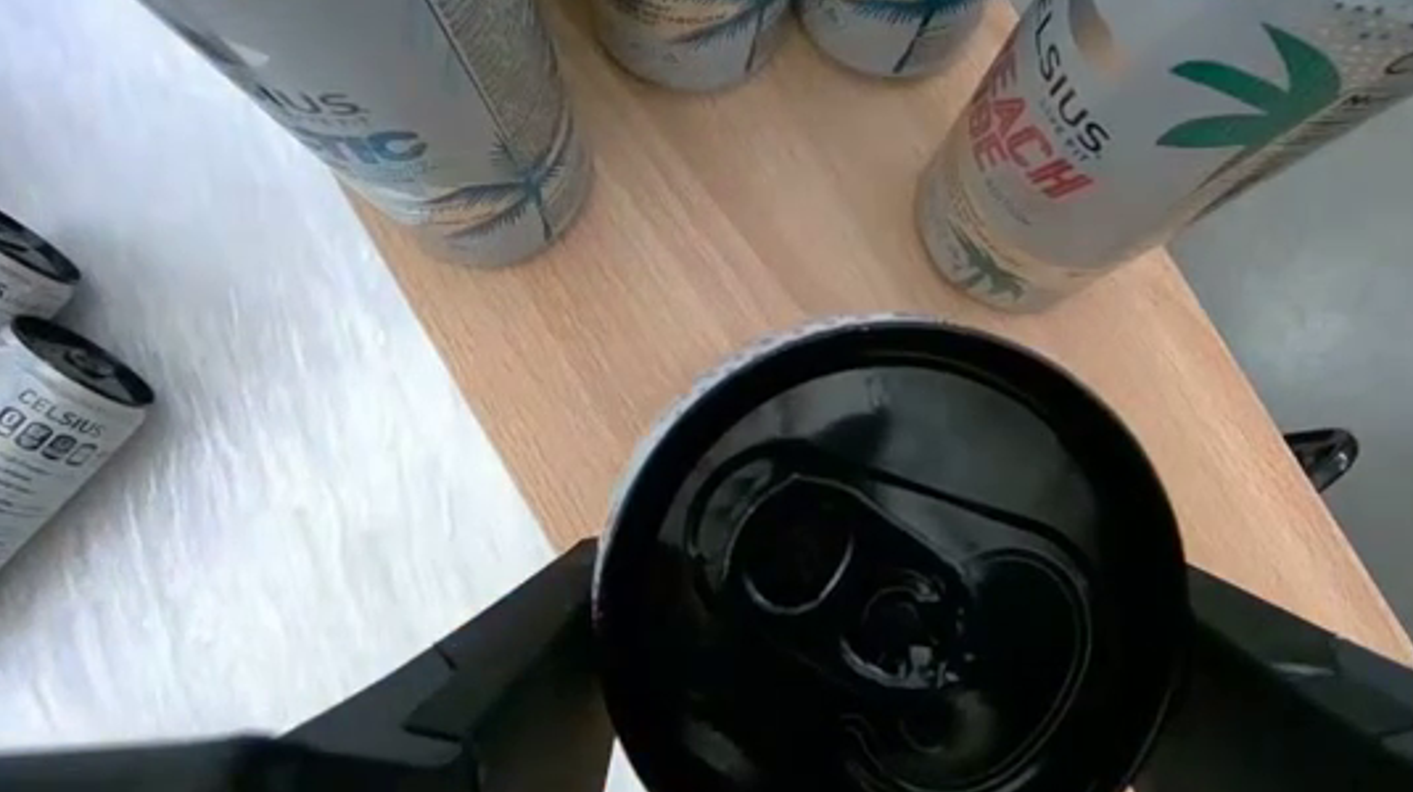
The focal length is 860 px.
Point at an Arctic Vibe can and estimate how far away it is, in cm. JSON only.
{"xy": [3, 275], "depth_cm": 31.8}
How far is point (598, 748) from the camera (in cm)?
8.9
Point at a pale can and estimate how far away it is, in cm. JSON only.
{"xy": [690, 25], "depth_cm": 20.7}
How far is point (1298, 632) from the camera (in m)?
0.076
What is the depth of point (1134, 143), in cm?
14.3
